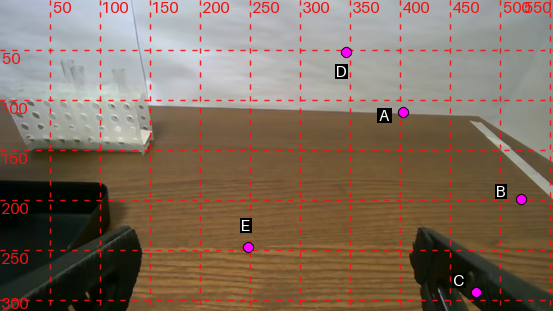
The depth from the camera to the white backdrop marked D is 57.9 centimetres.
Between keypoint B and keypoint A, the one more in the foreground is keypoint B.
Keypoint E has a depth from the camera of 31.1 centimetres.
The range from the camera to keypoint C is 6.8 centimetres.
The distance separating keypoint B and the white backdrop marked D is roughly 39.1 centimetres.
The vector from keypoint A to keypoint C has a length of 66.5 centimetres.
